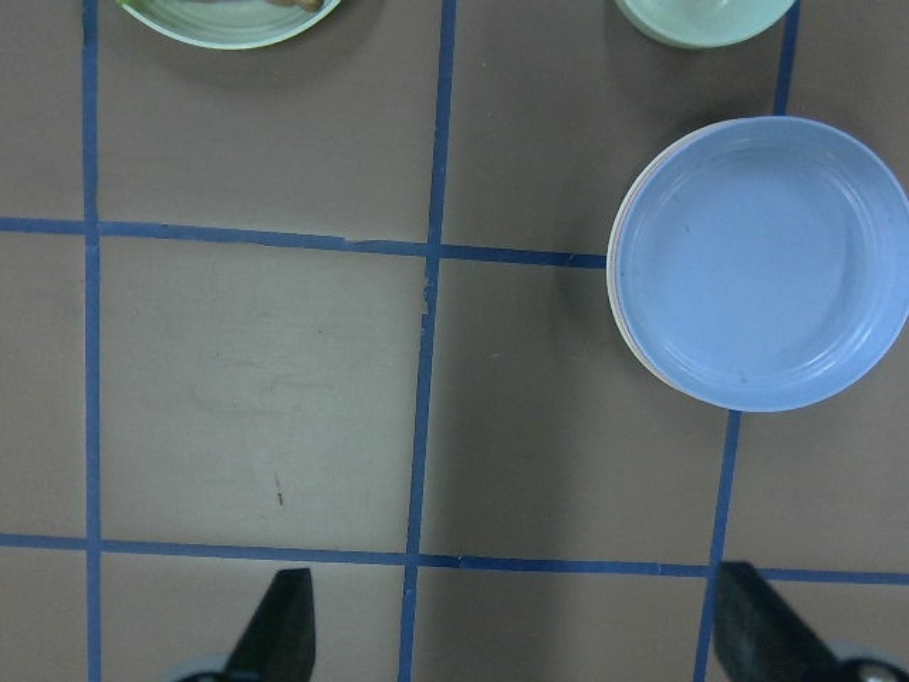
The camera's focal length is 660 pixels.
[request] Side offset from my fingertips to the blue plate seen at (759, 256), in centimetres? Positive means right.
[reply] 20.6
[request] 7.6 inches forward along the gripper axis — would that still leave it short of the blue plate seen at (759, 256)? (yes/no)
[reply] yes
